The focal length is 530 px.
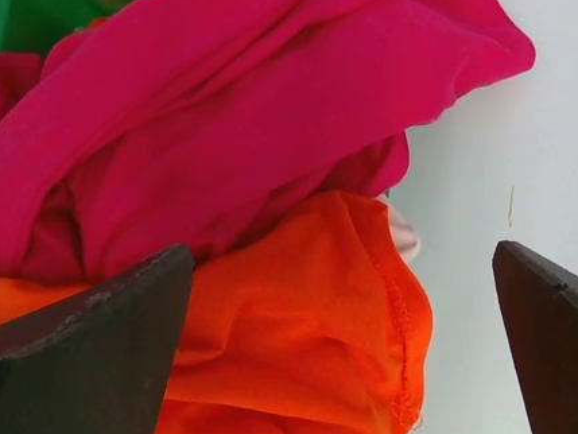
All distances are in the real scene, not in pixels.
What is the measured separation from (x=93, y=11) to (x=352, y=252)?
23.5cm

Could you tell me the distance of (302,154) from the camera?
0.24 metres

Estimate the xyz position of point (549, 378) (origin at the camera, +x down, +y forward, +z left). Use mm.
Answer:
(34, 108, -55)

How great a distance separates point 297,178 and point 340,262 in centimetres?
4.4

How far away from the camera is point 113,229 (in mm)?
237

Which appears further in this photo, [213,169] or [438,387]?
[438,387]

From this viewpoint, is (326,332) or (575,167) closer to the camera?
(326,332)

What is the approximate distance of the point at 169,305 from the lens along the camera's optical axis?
0.449 ft

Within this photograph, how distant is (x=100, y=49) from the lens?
0.763 ft

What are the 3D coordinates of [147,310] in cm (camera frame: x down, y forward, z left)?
(2.1, 12.3, 3.1)

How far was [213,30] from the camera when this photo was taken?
0.788 feet

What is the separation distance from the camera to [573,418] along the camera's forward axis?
0.315ft

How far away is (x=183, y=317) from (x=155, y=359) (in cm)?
2.2

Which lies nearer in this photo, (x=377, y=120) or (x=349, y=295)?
(x=349, y=295)

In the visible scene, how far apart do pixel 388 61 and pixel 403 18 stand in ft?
0.10

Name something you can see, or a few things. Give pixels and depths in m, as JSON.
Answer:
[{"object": "orange shirt", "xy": [290, 376], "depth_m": 0.215}, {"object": "magenta shirt", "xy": [222, 93], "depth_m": 0.247}]

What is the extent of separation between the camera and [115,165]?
9.46 inches

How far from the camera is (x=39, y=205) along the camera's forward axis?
0.24m
